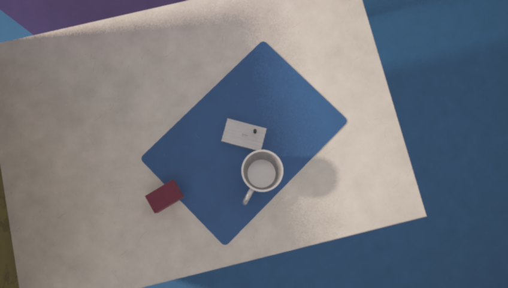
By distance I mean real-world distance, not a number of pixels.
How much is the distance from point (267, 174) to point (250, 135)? 3.6 in
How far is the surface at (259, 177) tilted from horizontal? 0 degrees
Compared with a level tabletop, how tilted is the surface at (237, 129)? 0 degrees
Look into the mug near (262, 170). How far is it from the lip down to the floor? 3.3 in
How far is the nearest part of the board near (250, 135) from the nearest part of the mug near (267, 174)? 0.4 in
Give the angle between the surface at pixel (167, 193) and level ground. 0 degrees
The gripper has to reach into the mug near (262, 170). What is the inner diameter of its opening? 3.0 in
